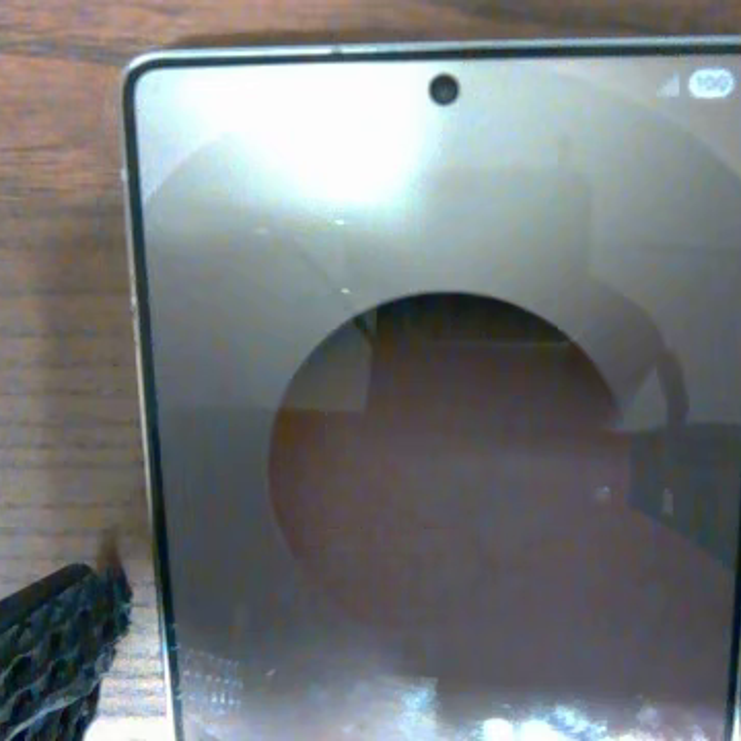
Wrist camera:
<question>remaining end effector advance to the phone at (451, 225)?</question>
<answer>0.011 m.</answer>
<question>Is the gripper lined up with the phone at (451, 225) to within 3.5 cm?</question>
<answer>No.</answer>
